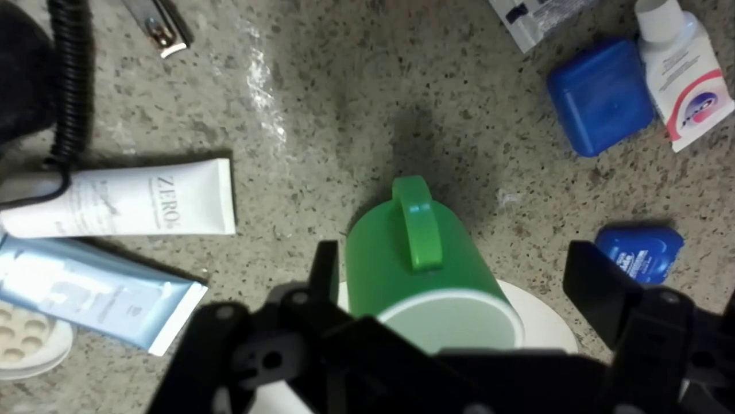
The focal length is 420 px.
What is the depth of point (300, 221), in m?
0.238
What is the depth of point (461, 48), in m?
0.199
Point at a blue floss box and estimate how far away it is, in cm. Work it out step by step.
Pixel: (640, 250)
Opposite edges: (602, 227), (671, 264)
Size in the image = √((671 − 602)² + (264 − 227)²) = 78 px
Actual size ≈ 4.9 cm
Depth = focal length × actual size ÷ size in the image = 420 × 4.9 ÷ 78 = 26.4 cm
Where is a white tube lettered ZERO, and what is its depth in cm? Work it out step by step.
Pixel: (144, 202)
Opposite edges: (116, 168), (117, 235)
Size in the image = √((117 − 116)² + (235 − 168)²) = 67 px
Actual size ≈ 3.2 cm
Depth = focal length × actual size ÷ size in the image = 420 × 3.2 ÷ 67 = 20.1 cm
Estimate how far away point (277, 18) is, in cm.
18.3
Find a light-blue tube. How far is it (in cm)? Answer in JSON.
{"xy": [98, 293], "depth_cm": 22.4}
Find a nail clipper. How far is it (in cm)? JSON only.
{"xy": [158, 29], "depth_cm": 17.0}
